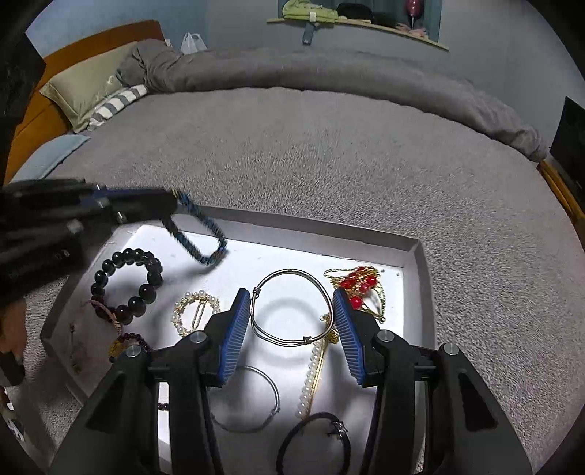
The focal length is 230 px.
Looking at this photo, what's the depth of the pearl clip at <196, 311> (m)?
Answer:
Approx. 0.155 metres
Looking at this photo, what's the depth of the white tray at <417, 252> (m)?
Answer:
Approx. 0.145 metres
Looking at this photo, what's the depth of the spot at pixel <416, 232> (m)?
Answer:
Approx. 0.199 metres
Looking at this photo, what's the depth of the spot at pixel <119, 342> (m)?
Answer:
Approx. 0.124 metres
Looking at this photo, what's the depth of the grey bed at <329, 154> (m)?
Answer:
Approx. 0.293 metres
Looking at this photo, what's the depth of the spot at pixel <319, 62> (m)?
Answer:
Approx. 0.486 metres
